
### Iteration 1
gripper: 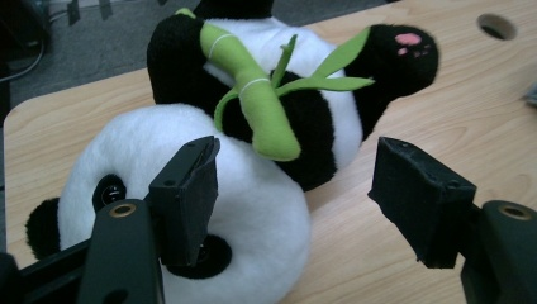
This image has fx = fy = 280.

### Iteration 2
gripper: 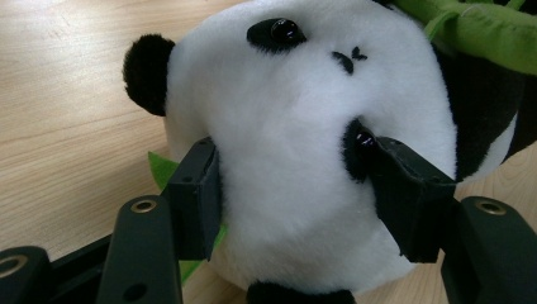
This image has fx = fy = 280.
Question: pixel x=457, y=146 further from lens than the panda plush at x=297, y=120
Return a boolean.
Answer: True

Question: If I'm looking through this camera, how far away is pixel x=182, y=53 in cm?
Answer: 11.5 centimeters.

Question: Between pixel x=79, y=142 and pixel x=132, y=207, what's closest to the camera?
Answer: Pixel x=132, y=207.

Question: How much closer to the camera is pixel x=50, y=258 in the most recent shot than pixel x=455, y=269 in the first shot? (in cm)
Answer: 9.4 centimeters.

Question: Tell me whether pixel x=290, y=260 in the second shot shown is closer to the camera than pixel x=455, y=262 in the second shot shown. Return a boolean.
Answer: False

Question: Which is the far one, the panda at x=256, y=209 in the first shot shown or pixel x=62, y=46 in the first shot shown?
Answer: Pixel x=62, y=46 in the first shot shown.

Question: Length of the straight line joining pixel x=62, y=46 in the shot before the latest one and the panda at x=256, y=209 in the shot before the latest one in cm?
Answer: 138.3 centimeters.

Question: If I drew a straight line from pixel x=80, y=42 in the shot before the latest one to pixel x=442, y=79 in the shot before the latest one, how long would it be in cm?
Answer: 134.1 centimeters.

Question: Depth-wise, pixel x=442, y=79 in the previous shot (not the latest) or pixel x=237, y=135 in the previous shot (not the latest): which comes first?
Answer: Pixel x=237, y=135 in the previous shot (not the latest).

